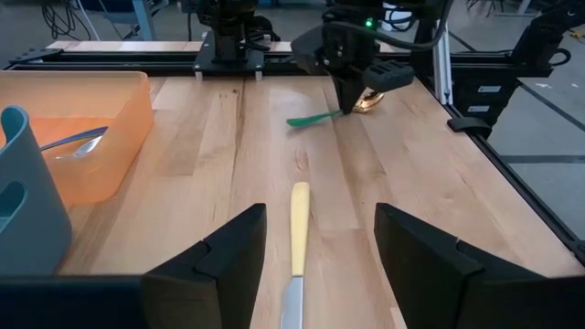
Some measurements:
Discarding the one that sits lower in the picture, which of the knife at column 299, row 228 or the green-handled spoon at column 314, row 119 is kept? The green-handled spoon.
Lowering the maximum range of a depth filter until one of the green-handled spoon at column 314, row 119 or the knife at column 299, row 228 is dropped, which goes first? The green-handled spoon.
